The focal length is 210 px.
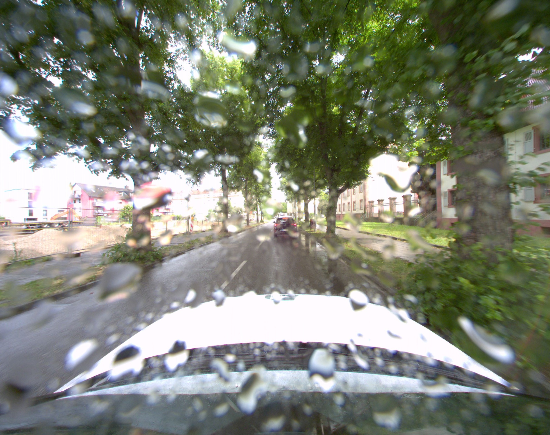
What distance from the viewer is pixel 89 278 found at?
5467 millimetres

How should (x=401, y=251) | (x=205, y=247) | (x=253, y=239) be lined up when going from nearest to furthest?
(x=401, y=251) → (x=205, y=247) → (x=253, y=239)

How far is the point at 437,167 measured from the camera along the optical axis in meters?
20.2

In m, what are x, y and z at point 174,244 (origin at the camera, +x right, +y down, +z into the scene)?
(-6.59, 1.75, 13.01)

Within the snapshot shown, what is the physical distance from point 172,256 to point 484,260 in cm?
970

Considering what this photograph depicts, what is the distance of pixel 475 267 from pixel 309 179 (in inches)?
857

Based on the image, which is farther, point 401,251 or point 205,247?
point 205,247

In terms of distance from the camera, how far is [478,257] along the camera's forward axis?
263cm

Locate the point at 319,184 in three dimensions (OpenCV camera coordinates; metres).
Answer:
(4.57, -3.52, 23.19)

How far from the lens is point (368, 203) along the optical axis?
123 ft

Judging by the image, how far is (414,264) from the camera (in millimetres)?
3443

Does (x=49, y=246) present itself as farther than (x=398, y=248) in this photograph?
Yes

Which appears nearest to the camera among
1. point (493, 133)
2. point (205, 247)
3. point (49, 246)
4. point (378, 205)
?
point (493, 133)

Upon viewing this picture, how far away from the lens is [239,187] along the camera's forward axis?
30.5 m

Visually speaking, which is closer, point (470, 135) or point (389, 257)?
point (470, 135)

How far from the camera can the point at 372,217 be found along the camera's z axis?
115ft

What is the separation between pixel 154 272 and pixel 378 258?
315 inches

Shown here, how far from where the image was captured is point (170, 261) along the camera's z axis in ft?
26.7

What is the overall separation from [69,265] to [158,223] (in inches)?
2868

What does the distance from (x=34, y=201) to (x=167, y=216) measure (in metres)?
96.3

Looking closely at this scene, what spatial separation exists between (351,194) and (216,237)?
1449 inches

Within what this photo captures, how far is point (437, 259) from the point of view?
128 inches

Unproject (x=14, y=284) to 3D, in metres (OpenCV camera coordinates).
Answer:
(-6.62, 1.68, 5.15)
